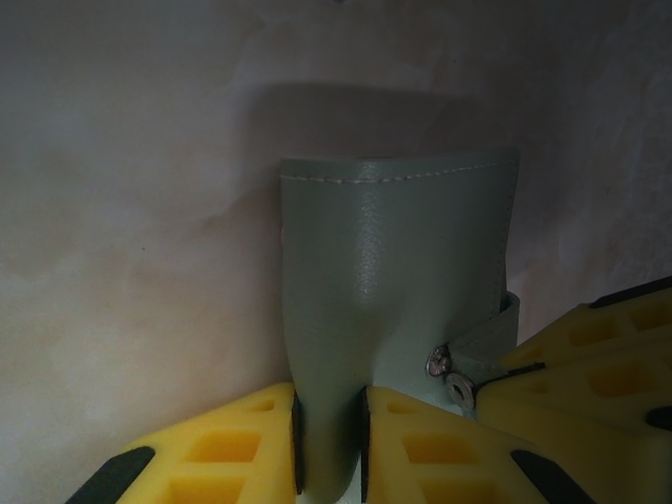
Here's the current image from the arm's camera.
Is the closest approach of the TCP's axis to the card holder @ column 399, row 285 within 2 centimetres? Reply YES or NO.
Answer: NO
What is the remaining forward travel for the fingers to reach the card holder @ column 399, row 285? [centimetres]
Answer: The gripper's remaining advance to be level with the card holder @ column 399, row 285 is 0.6 centimetres.
